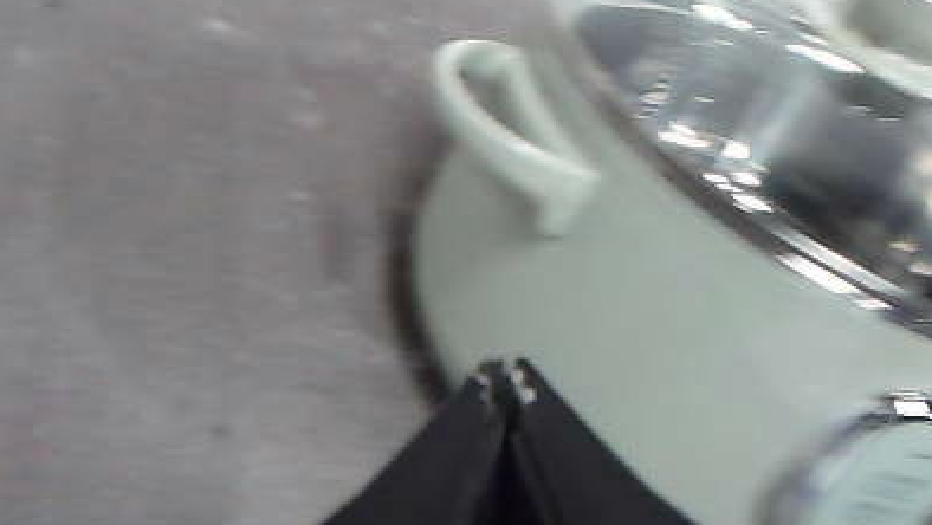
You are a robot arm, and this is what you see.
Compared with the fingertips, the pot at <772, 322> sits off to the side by 7cm to the right.
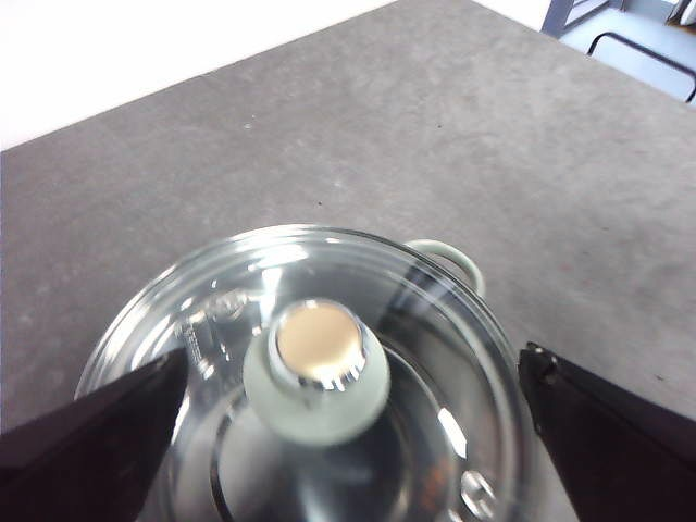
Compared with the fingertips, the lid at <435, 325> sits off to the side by 5cm to the right.
